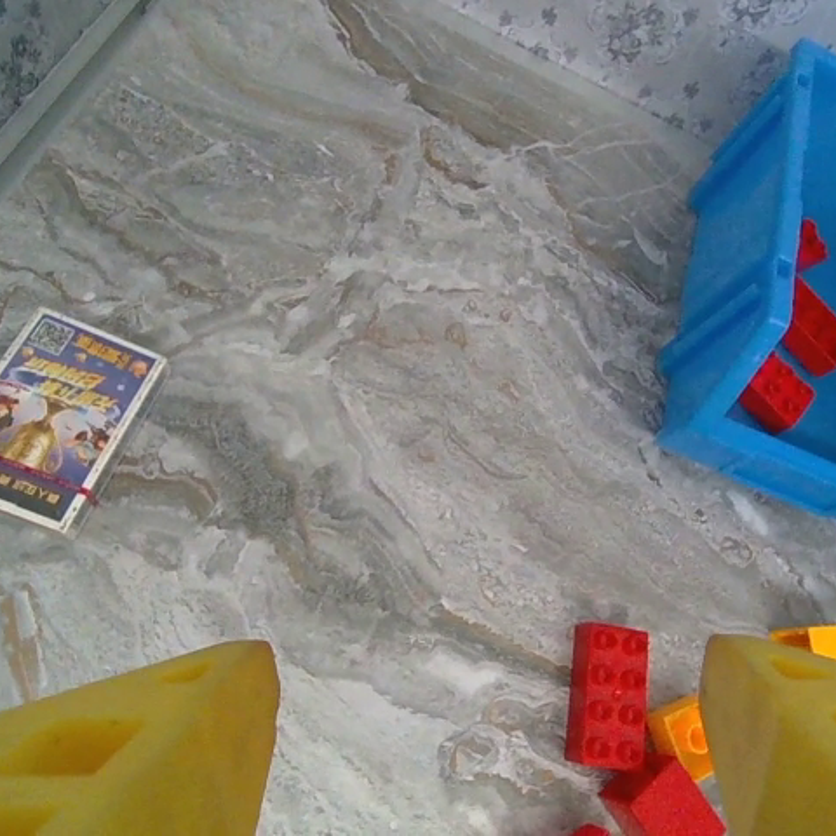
Q: Which of the image's two halves, right or left, should you print if you want the orange brick at (674, 727) in the print?
A: right
Q: If the small printed card at (28, 448) is nudged a bit to the right in the camera view, does the horizontal gap between it and the red two-by-four brick at (775, 399) shrink?
A: yes
Q: Slicing the image top to bottom at a point between the red lego at (605, 735) and the red two-by-four brick at (775, 399), would the red lego at (605, 735) be in the right or left half?
A: left
Q: Scanning the image column by column from right to left, which do you reach first, the small printed card at (28, 448) or the red lego at (605, 735)?
A: the red lego
